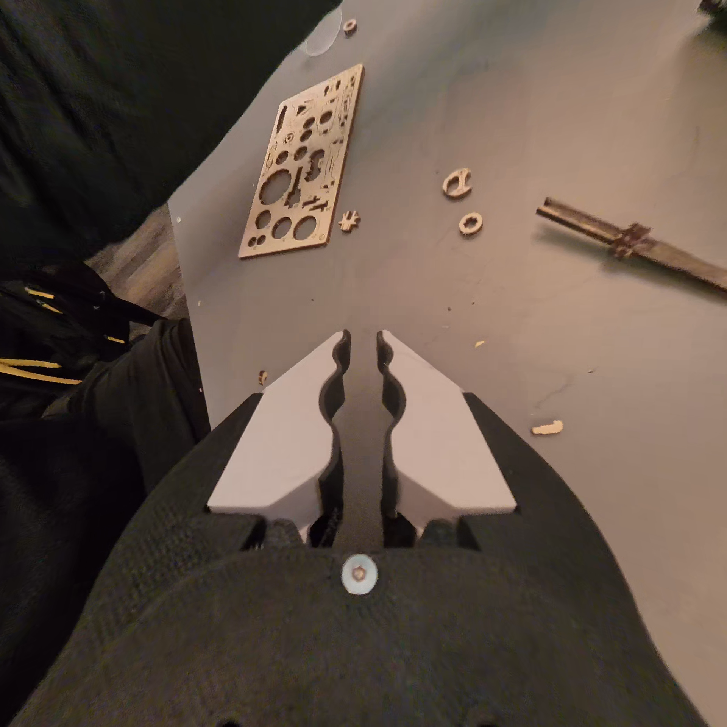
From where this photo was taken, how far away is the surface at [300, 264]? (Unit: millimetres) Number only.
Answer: 225
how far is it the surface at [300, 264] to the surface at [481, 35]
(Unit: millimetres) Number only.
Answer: 195
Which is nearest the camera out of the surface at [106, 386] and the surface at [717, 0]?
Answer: surface at [717, 0]
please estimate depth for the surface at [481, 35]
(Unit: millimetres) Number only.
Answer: 205
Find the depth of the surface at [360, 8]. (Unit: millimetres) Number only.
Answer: 278
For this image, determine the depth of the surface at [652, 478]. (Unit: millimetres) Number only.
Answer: 111
